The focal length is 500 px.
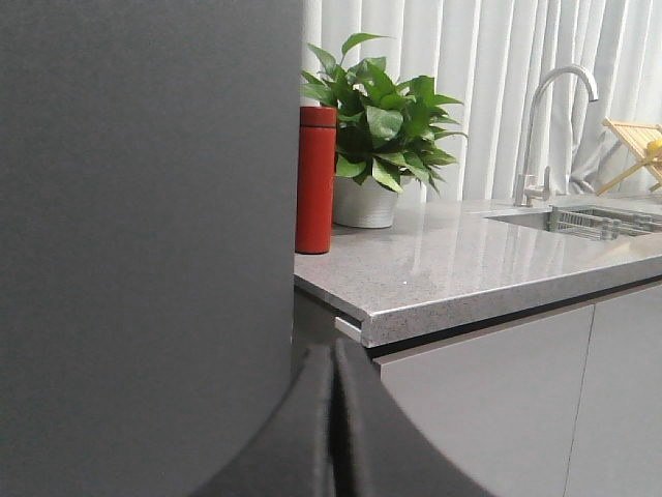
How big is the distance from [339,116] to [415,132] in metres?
0.158

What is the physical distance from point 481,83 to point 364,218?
0.735 meters

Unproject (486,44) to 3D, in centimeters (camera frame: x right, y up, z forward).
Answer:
(45.7, 58.4, 153.9)

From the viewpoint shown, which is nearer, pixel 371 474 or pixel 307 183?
pixel 371 474

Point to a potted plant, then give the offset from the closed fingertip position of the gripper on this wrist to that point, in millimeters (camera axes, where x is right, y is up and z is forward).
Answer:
(377,115), offset (79, 264, 844)

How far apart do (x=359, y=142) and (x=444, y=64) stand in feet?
1.971

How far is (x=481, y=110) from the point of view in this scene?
1.582m

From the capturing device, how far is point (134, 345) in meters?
0.380

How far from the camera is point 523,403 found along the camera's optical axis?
819mm

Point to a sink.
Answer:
(600,220)

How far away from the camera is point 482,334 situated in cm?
70.9

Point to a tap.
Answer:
[529,138]

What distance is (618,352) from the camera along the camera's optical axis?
95.4cm

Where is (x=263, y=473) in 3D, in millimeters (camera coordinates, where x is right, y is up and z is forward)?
(-9, -31, 67)

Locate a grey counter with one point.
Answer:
(465, 268)

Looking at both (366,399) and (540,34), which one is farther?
(540,34)

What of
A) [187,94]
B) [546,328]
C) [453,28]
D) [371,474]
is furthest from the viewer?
[453,28]

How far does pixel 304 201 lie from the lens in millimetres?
816

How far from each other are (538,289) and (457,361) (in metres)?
0.199

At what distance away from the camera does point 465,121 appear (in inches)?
61.36

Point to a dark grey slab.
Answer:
(145, 227)

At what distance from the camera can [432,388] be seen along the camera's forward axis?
66.6cm

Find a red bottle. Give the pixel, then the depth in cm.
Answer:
[316,178], 80.4 cm
